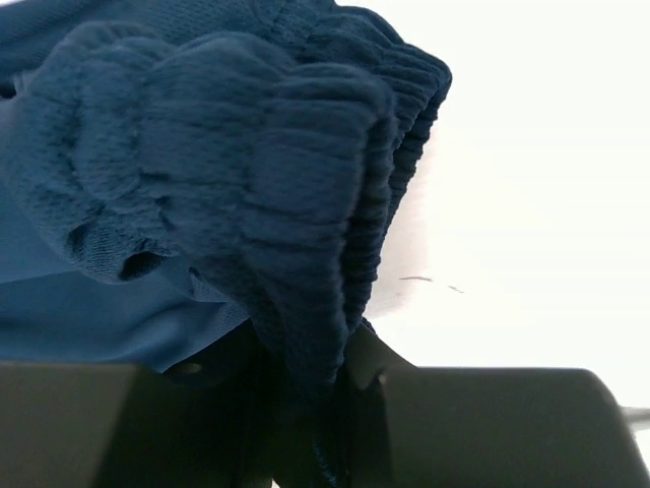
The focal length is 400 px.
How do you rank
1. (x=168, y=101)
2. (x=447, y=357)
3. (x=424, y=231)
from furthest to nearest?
(x=447, y=357), (x=424, y=231), (x=168, y=101)

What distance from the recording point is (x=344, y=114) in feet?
0.235

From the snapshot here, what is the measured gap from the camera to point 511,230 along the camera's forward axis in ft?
0.615

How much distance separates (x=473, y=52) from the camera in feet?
0.478

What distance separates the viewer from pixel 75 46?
0.076 meters

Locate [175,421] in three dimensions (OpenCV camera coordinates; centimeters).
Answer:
(-1.6, 1.8, 4.2)

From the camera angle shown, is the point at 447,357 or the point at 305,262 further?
the point at 447,357

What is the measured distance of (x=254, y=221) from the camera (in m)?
0.075

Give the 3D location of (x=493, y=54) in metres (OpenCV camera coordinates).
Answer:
(0.062, -0.072, 0.146)

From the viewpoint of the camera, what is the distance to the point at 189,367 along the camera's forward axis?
2.97 inches

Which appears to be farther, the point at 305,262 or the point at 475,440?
the point at 305,262

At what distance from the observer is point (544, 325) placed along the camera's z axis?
0.723 feet

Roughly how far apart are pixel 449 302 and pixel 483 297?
1.8cm

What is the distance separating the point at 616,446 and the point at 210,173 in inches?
2.67

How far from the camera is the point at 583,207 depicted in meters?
0.180

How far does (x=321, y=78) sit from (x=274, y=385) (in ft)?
0.212

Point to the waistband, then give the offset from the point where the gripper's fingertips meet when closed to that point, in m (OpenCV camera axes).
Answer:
(305, 192), offset (0.003, -0.027, -0.077)

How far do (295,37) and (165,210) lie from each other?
0.174ft
